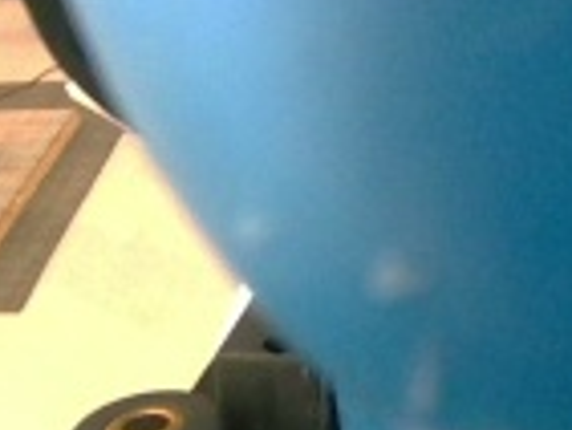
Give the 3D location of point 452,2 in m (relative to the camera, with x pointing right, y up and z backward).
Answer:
(0.008, 0.010, -0.040)

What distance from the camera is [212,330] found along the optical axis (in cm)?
132.7

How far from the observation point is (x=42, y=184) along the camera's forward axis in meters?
1.702

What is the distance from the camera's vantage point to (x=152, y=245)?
4.917ft

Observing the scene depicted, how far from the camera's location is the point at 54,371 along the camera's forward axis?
1352 mm

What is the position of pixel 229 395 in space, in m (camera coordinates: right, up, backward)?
(-0.005, -0.018, -0.090)

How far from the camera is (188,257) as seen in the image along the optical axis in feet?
4.772

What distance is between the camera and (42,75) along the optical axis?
6.559 feet

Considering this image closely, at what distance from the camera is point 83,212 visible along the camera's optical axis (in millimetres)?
1610

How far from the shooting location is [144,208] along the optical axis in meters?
1.576

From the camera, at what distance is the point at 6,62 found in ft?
6.793
